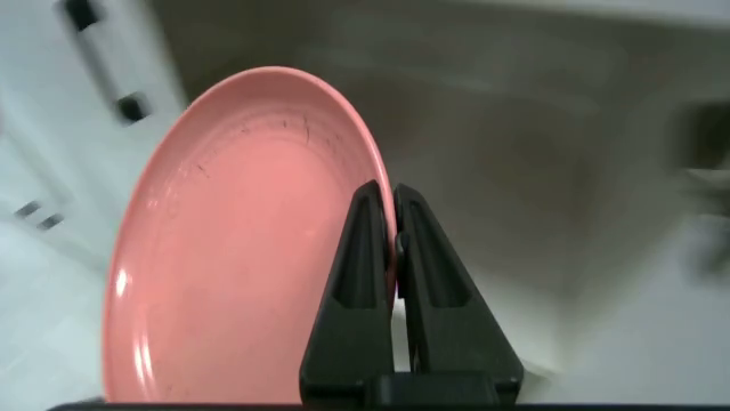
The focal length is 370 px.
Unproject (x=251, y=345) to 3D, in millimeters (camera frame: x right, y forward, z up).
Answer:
(-46, 155, -58)

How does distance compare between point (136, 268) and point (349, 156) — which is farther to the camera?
point (136, 268)

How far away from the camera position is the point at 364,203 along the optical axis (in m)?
0.108

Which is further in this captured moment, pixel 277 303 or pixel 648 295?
pixel 648 295

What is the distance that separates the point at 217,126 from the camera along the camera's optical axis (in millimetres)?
175

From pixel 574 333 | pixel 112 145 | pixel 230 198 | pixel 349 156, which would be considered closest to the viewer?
pixel 349 156

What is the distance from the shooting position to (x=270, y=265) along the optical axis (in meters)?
0.159

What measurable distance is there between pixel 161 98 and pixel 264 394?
0.875ft

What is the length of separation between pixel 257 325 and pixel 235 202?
57 millimetres

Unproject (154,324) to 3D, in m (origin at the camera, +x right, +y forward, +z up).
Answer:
(-0.101, 0.181, -0.058)

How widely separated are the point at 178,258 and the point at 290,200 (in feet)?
0.240

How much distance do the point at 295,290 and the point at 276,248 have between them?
0.82 inches

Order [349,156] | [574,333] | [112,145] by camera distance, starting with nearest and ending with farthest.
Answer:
1. [349,156]
2. [574,333]
3. [112,145]

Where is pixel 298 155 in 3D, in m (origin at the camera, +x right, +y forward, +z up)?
(-0.026, 0.156, 0.021)

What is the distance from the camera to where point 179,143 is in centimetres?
18.0

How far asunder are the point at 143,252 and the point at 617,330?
0.296 m

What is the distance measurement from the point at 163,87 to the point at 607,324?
1.251 feet

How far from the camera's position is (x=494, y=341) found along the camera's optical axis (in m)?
0.071

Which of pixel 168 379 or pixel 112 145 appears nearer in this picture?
pixel 168 379

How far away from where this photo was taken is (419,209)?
108 millimetres

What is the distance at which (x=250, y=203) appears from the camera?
6.65 inches

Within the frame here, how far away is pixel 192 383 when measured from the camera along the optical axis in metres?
0.162

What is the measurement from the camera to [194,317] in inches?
6.83
